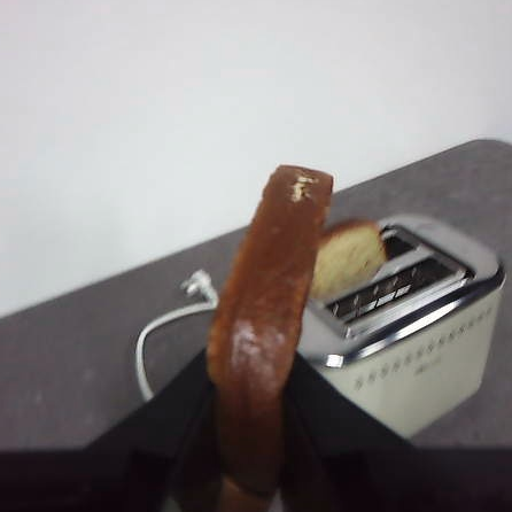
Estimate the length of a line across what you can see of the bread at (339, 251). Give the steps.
True size ~ 6.2 cm
Edges: (329, 229), (355, 284)
Apparent size = sqrt((355 - 329)**2 + (284 - 229)**2) = 61 px
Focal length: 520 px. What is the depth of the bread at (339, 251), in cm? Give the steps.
Distance = focal length * true size / apparent size = 520 * 6.2 / 61 = 52.9 cm
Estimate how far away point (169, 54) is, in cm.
75.2
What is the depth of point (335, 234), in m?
0.513
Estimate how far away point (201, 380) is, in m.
0.102
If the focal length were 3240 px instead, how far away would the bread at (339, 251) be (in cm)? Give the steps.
Distance = focal length * true size / apparent size = 3240 * 6.2 / 61 = 329.3 cm
